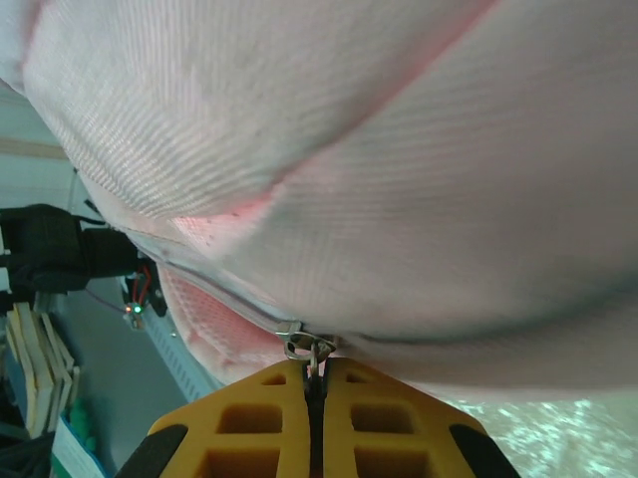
Camera distance of pixel (344, 404)?
(1) 2.7 inches
(2) 5.7 inches
(3) 1.9 inches
(4) 3.9 inches
(1) 2.7 inches

Pixel (52, 161) closer than pixel (376, 424)?
(1) No
(2) Yes
(1) No

From the camera, how far is pixel (97, 379)?
(1) 25.9 inches
(2) 7.1 inches
(3) 13.5 inches
(1) 25.9 inches

Report the depth value at pixel (45, 135).
(1) 13.8 inches
(2) 26.0 inches
(2) 26.0 inches

